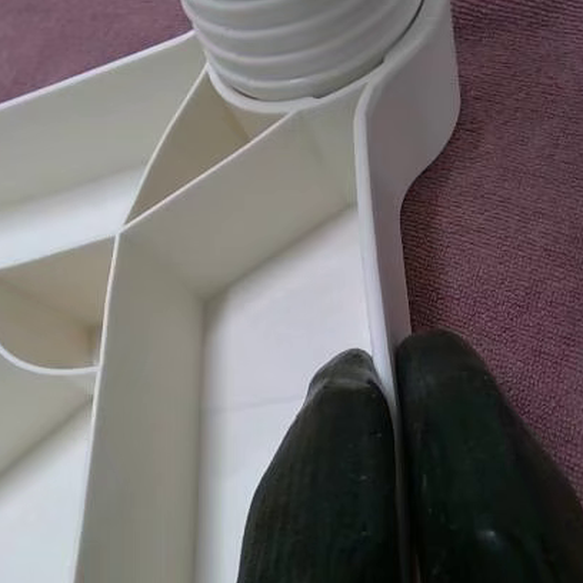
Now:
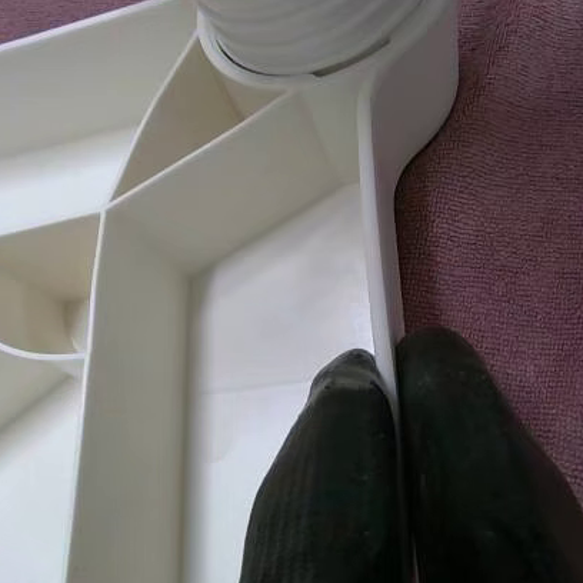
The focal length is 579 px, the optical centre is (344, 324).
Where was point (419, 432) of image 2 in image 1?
on the gripper
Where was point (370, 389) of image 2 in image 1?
on the gripper
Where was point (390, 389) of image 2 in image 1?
on the gripper
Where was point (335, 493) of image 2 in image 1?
on the gripper
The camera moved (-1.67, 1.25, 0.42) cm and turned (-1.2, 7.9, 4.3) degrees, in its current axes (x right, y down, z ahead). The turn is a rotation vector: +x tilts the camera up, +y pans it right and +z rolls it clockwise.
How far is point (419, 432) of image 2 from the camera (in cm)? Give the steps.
Same point in image 1: it moves with the camera, so can't triangulate
Depth: about 7.1 cm
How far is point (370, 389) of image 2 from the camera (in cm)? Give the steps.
Same point in image 1: it moves with the camera, so can't triangulate
Depth: about 7.8 cm
